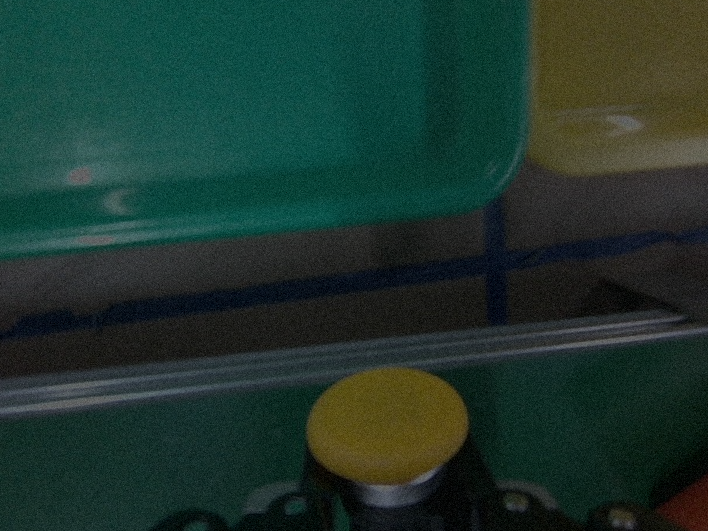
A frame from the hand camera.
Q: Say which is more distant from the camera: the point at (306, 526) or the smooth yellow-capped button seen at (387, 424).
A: Between the smooth yellow-capped button seen at (387, 424) and the point at (306, 526), the one that lies farther from the camera is the smooth yellow-capped button seen at (387, 424).
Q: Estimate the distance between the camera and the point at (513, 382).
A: The distance between the lens and the point at (513, 382) is 20.7 cm.
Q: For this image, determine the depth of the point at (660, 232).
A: The distance between the lens and the point at (660, 232) is 27.1 cm.
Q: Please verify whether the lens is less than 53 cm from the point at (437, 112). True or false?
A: True
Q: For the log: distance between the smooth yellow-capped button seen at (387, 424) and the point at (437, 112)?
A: distance from the smooth yellow-capped button seen at (387, 424) to the point at (437, 112) is roughly 14.9 cm
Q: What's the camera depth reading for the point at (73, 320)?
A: The distance from the camera to the point at (73, 320) comes out to 24.5 cm.
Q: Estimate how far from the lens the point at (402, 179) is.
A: The camera is separated from the point at (402, 179) by 23.6 cm.
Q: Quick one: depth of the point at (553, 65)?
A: The camera is separated from the point at (553, 65) by 24.5 cm.
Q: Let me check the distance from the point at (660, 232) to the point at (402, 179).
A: Measured in 3D, the distance from the point at (660, 232) to the point at (402, 179) is 13.8 cm.
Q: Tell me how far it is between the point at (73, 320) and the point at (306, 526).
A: The distance separating the point at (73, 320) and the point at (306, 526) is roughly 18.4 cm.
